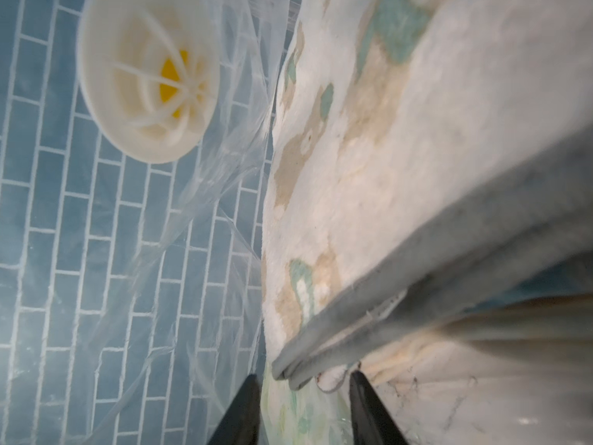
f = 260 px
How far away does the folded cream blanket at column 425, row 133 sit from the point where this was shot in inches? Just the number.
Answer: 2.2
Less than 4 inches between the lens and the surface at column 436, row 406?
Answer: No.
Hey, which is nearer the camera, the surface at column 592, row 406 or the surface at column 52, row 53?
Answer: surface at column 592, row 406
